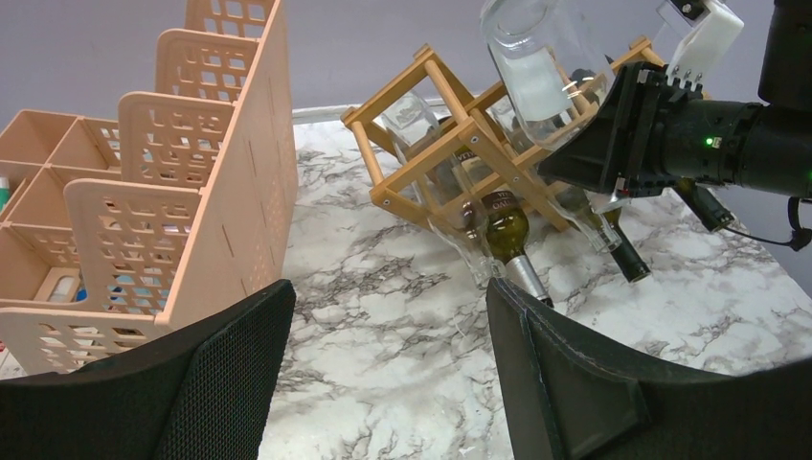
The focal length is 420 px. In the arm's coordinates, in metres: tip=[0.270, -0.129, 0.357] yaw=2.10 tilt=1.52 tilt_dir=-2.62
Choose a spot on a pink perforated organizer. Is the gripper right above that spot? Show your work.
Pink perforated organizer: pixel (150, 206)
Spot straight below the gripper: (344, 454)
Offset right in the picture ≈ -0.140 m
Offset up in the picture ≈ 0.095 m
Picture right, in the arm's axes = (cos(yaw), sin(yaw)) = (cos(2.10), sin(2.10)) = (-0.505, 0.863)
Picture up, in the arm's axes = (-sin(yaw), cos(yaw)) = (-0.863, -0.505)
Move = offset right × picture right + offset up × picture up = -0.140 × (-0.505, 0.863) + 0.095 × (-0.863, -0.505) = (-0.011, -0.169) m
Goal = tip + move = (0.270, -0.129) + (-0.011, -0.169) = (0.259, -0.298) m
Length of the move = √((-0.011)² + (-0.169)²) = 0.169 m
Lined up (within 0.02 m)? 0.169 ≥ 0.02, so no
